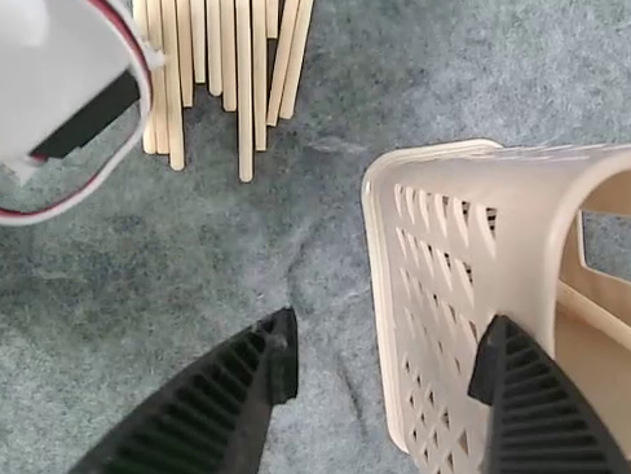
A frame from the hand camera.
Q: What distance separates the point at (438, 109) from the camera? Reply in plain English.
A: Estimated at 0.26 m.
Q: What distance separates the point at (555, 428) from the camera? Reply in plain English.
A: Estimated at 0.10 m.
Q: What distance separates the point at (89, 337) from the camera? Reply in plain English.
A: Estimated at 0.26 m.
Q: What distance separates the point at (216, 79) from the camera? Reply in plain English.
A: Estimated at 0.25 m.
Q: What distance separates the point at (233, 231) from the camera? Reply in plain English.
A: Estimated at 0.26 m.
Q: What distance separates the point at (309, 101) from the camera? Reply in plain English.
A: Estimated at 0.26 m.
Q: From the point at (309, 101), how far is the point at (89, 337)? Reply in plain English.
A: About 0.14 m, straight-line.
